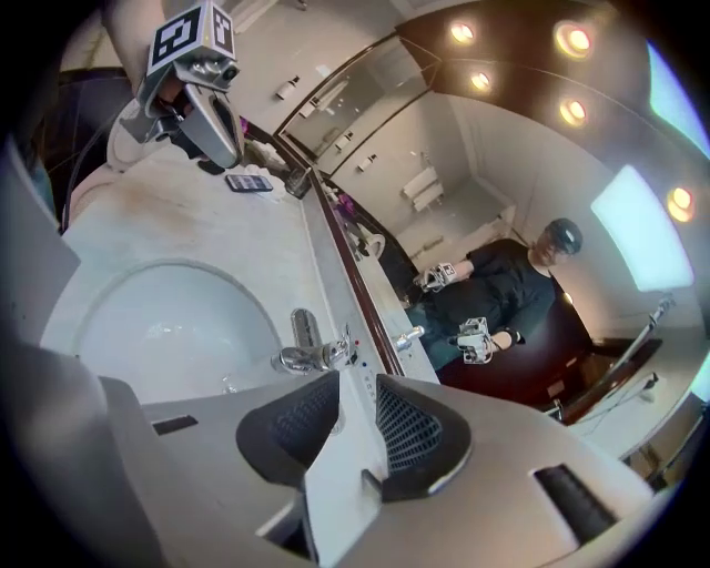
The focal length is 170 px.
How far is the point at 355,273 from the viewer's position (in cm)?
42.1

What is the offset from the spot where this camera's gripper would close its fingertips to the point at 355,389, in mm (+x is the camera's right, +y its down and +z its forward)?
(4, 181, 235)

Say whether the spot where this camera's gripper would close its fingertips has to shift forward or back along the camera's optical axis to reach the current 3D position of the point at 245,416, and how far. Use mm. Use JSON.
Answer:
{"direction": "back", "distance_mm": 57}

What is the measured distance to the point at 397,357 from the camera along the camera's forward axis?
0.31 meters

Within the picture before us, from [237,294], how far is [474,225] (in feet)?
6.49

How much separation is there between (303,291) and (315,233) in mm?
265

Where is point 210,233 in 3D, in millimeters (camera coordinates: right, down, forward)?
(-325, -117, 291)

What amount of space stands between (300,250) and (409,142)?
1326 millimetres

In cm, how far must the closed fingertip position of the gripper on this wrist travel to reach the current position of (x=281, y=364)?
12.5

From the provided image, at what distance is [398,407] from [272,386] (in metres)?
0.07

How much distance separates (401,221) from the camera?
1767 mm

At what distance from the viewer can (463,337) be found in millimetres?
429

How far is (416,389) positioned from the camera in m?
0.08

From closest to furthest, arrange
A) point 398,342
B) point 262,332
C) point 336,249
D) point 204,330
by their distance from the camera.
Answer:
point 204,330
point 262,332
point 398,342
point 336,249

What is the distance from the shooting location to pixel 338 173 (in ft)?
3.86

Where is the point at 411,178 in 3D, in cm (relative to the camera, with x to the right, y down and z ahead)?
(49.6, -99.1, 133.7)

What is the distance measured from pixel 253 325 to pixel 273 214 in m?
0.41

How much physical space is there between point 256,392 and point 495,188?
2.25 meters

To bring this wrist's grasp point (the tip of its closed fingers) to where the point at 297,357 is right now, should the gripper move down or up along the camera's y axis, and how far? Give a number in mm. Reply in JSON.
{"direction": "down", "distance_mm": 48}

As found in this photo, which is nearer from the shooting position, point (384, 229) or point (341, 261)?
point (341, 261)

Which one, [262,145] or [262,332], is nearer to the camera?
[262,332]

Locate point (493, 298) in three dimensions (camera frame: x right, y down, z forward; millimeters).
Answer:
(673, 64, 691)

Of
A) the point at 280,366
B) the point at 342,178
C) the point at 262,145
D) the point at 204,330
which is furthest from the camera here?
the point at 342,178

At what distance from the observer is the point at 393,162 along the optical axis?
118.4cm

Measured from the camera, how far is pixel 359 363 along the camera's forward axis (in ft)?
1.16

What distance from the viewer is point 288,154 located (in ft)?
2.54

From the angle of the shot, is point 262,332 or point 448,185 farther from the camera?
point 448,185
